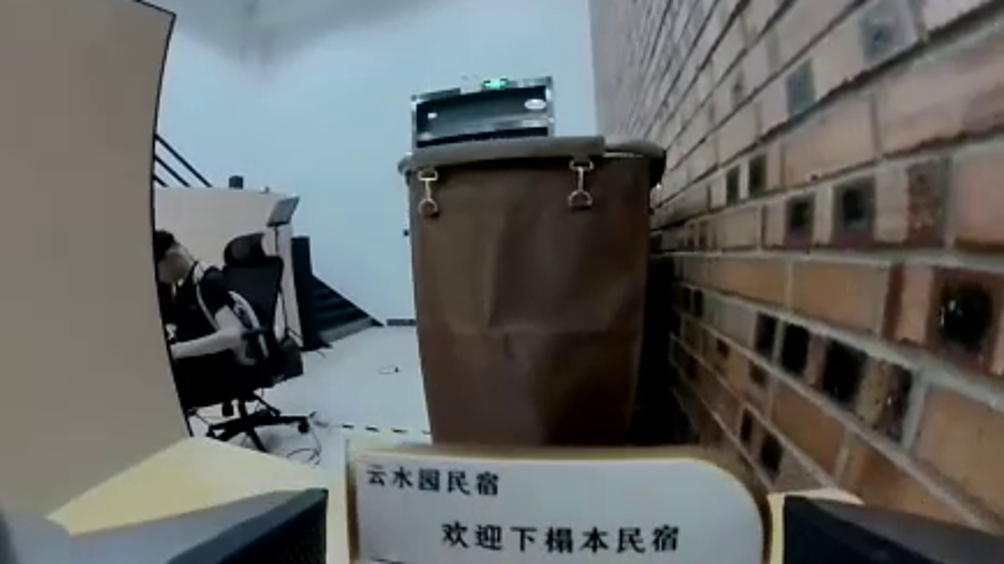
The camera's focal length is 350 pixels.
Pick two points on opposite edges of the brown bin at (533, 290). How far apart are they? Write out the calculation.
Real size ≈ 36.2 cm
Opposite edges: (415, 292), (644, 292)
Size in pixels = 644 - 415 = 229 px
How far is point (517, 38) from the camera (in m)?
3.423
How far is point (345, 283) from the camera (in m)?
4.242
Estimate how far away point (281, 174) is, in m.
3.867
